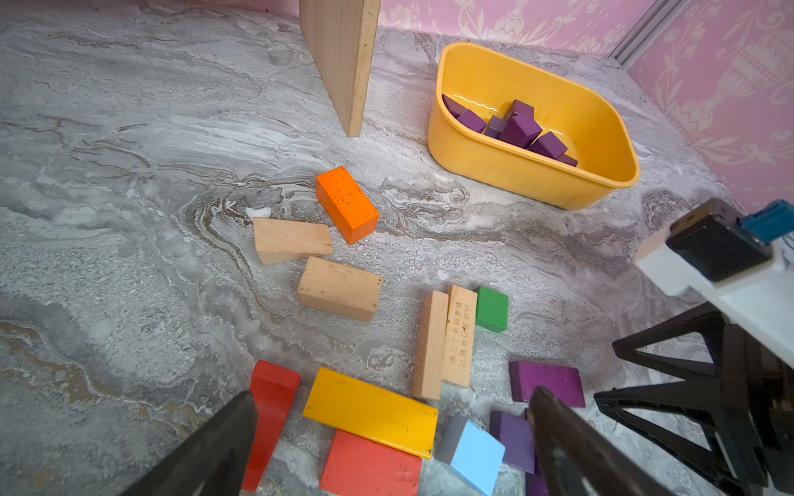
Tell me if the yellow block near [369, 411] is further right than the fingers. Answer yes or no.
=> No.
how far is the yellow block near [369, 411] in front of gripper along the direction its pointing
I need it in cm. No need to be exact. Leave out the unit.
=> 6
